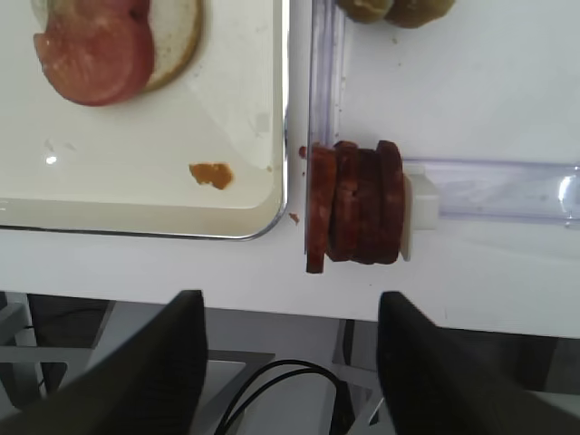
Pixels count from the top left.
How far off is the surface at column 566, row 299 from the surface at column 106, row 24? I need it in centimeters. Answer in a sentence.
In the real scene, the surface at column 106, row 24 and the surface at column 566, row 299 are separated by 29.6 cm, point to point.
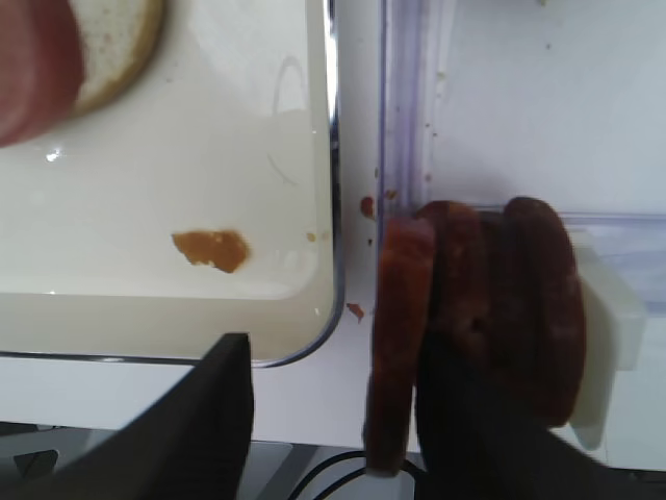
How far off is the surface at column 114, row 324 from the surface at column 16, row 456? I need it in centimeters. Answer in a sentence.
In the real scene, the surface at column 16, row 456 and the surface at column 114, row 324 are separated by 32.8 cm, point to point.
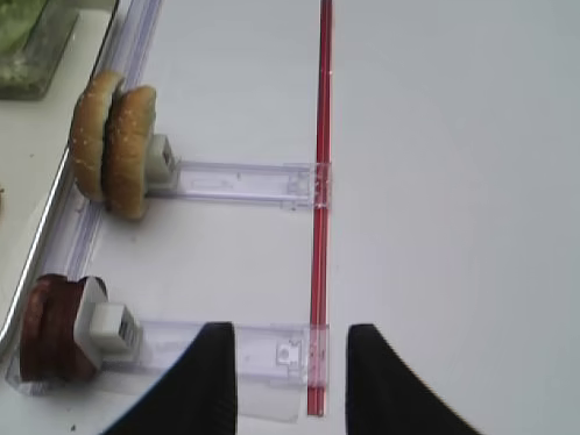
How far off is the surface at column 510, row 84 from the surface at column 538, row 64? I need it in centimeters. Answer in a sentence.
In the real scene, the surface at column 538, row 64 and the surface at column 510, row 84 are separated by 3.9 cm, point to point.
